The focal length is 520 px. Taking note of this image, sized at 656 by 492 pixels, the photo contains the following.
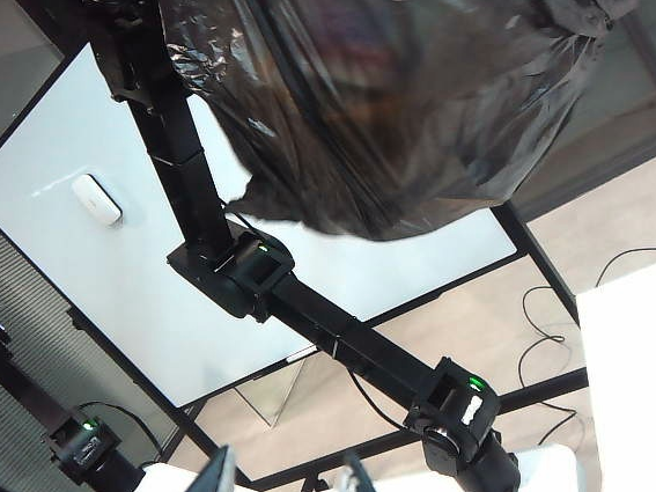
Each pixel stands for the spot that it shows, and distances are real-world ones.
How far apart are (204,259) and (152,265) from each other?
2.705ft

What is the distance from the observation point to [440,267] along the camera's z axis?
1.077m

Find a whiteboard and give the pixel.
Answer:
[132,280]

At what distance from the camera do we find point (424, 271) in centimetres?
109.4

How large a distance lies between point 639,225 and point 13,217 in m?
2.223

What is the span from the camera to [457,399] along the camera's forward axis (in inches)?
18.85

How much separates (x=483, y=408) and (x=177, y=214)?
349 millimetres

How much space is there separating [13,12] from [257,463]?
258.2cm

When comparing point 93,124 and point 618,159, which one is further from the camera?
point 618,159

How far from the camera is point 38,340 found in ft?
8.353

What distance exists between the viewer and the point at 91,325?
148.0 cm

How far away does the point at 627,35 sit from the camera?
2434 mm

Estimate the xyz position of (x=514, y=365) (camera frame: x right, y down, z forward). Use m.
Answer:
(0.627, 0.401, 1.761)

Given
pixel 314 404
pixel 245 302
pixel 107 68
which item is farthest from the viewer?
pixel 314 404

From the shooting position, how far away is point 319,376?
2.674m

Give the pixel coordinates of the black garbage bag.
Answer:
(420, 108)

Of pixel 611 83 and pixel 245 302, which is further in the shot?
pixel 611 83

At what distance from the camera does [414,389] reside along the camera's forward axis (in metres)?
0.485

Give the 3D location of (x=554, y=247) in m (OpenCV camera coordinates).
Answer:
(1.040, 0.006, 2.410)
